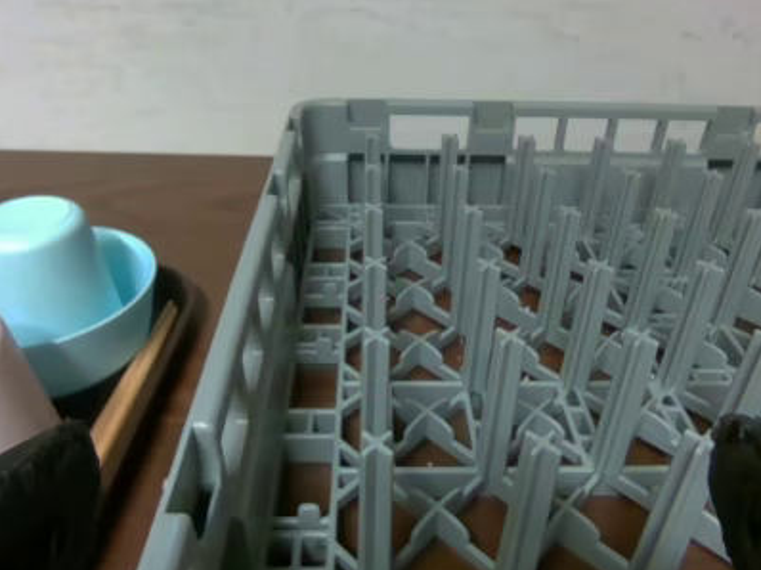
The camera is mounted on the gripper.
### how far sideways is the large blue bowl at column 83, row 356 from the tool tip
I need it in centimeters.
15.7 to the left

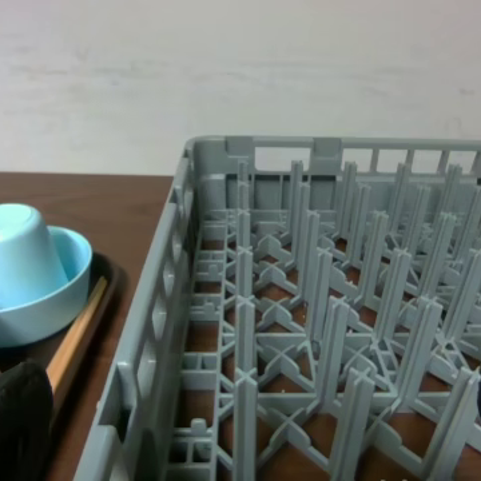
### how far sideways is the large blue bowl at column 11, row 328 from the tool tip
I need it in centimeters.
17.4 to the left

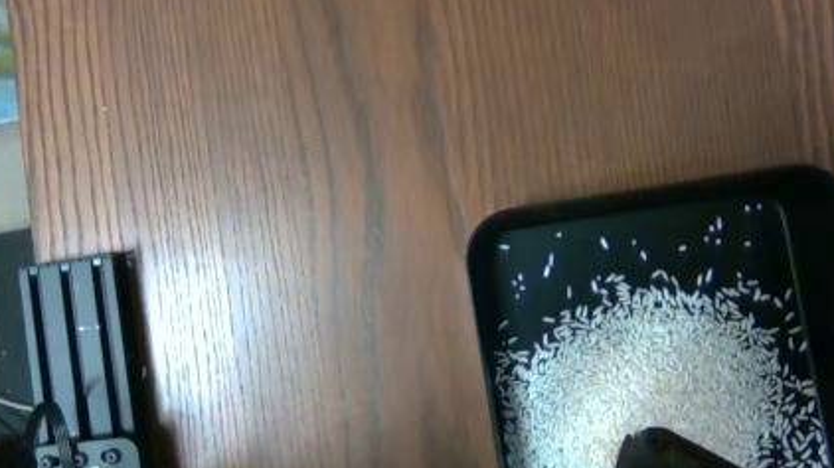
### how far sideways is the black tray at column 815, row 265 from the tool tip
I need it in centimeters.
25.4 to the right

